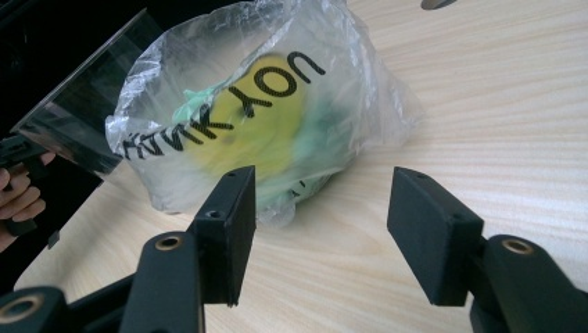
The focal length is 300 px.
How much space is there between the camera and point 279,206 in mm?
201

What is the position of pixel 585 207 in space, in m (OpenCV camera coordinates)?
(0.131, 0.018, 0.134)

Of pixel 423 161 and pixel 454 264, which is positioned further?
pixel 423 161

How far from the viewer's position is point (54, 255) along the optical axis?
479 mm

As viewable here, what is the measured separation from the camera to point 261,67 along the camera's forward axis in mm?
148

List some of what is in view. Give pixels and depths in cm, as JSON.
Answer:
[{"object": "bag", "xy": [265, 113], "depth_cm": 15.8}]

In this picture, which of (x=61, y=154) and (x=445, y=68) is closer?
(x=445, y=68)

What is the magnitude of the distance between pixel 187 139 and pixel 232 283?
0.322 feet

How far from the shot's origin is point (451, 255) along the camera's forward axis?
0.071m

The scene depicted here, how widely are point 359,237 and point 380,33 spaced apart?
0.795 ft

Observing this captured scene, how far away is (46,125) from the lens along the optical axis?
11.99 inches

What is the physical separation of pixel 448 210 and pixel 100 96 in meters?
0.385

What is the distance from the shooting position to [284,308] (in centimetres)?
18.8

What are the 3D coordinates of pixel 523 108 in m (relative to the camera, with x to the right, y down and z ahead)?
(0.138, -0.035, 0.180)

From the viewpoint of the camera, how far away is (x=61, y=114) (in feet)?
1.033

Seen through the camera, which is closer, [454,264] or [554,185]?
[454,264]

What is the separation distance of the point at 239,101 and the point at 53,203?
1142 mm

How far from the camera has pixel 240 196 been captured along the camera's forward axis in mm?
85
